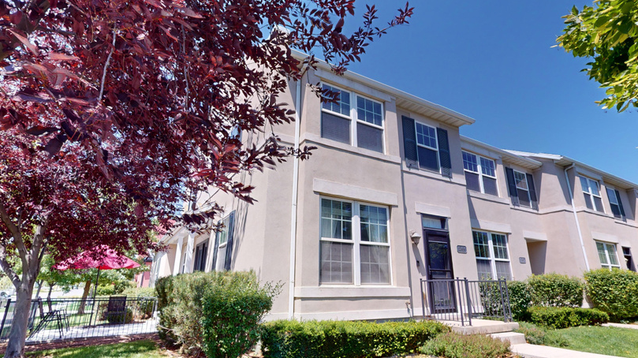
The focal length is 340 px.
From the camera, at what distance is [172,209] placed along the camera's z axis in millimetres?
4805

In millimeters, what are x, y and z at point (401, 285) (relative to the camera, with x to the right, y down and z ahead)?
(2064, 2648, 8548)

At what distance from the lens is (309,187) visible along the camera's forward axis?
8.02m

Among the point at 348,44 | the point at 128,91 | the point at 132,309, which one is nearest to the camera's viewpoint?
the point at 128,91

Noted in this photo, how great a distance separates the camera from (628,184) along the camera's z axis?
1798 cm

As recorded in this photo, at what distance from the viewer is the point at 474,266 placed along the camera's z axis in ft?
34.2

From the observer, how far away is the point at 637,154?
14.2 feet

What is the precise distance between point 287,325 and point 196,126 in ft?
15.2

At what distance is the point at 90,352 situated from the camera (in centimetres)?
794

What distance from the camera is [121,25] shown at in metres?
1.80

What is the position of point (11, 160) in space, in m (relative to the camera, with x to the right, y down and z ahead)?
(-5.06, -0.31, 5.84)

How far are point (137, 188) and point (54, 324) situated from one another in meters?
14.9

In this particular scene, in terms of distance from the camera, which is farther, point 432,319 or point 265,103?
point 432,319

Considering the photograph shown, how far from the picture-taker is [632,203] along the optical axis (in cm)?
1837

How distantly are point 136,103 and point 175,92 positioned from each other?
1.06ft

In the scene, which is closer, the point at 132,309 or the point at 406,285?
the point at 406,285

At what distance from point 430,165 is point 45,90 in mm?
10267

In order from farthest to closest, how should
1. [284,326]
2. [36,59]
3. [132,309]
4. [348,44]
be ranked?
[132,309]
[284,326]
[348,44]
[36,59]

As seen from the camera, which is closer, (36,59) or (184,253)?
(36,59)

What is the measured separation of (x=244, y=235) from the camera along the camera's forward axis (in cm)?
859

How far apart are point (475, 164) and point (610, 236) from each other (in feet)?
27.3

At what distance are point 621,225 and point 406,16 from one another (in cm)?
1999

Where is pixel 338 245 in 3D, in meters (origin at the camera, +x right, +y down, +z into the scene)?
(0.48, 1.56, 8.08)
